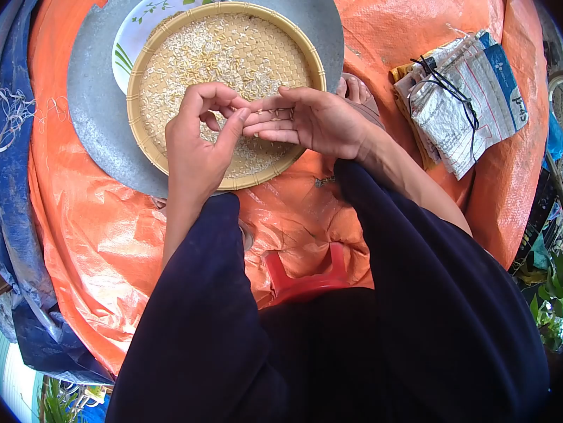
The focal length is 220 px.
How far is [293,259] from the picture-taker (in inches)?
21.33

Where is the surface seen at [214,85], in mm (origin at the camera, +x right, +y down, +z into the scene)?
(-60, -113, 164)

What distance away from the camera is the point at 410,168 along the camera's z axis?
0.231 metres

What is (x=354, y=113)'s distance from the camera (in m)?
0.215

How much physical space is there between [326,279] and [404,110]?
1.365ft

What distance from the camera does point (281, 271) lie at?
48.3cm

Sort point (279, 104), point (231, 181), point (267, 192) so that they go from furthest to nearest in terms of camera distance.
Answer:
point (267, 192), point (231, 181), point (279, 104)

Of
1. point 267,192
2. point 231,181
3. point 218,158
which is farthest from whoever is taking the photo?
point 267,192

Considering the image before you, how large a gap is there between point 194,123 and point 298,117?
145 mm

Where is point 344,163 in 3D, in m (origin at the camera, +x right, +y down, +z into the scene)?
(0.086, -0.065, 0.282)

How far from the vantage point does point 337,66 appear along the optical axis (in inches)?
10.51

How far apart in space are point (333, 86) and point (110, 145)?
1.321 ft

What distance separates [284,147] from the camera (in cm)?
32.2

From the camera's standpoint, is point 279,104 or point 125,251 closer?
point 279,104

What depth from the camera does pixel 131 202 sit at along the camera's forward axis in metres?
0.376

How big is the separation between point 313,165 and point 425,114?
22.9 centimetres

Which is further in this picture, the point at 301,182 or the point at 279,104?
the point at 301,182

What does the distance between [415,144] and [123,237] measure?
71.5cm

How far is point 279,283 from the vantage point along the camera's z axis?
18.73 inches

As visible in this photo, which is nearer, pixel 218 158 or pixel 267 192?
pixel 218 158

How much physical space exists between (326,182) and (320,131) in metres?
0.192

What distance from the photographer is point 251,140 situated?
0.303 metres

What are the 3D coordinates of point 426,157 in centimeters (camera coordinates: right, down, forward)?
(35.1, -12.5, 42.6)
